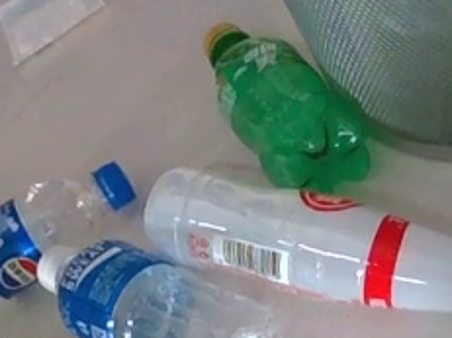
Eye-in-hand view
Q: Does the width of the green bottle at (x=304, y=126) exceed 3 cm?
A: No
B: Yes
A: B
Q: Which side of the image should the green bottle at (x=304, y=126) move toward to become horizontally centred?
A: right
B: left
A: B
